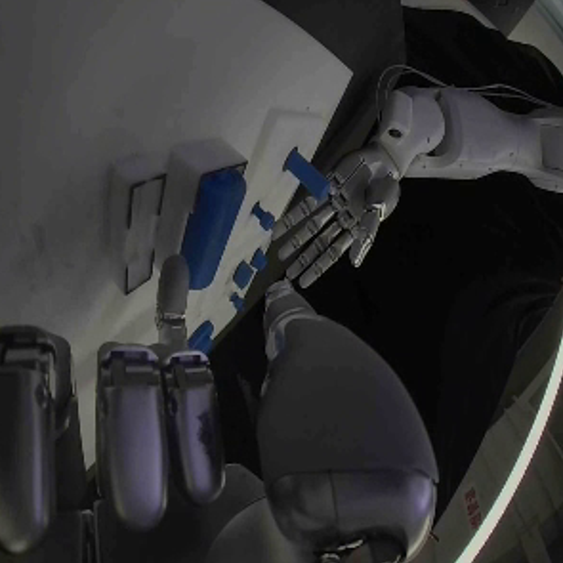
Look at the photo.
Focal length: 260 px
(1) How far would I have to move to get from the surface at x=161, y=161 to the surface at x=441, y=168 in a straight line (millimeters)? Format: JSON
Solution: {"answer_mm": 422}
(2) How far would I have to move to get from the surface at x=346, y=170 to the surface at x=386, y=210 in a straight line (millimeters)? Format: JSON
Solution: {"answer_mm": 72}
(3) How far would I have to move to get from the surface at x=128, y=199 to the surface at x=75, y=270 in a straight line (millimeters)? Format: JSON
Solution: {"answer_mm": 38}
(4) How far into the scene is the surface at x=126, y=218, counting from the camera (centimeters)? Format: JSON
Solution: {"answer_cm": 8.8}
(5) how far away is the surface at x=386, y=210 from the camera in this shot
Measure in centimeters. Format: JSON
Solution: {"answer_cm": 32.1}
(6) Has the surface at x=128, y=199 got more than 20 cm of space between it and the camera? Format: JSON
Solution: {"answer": false}
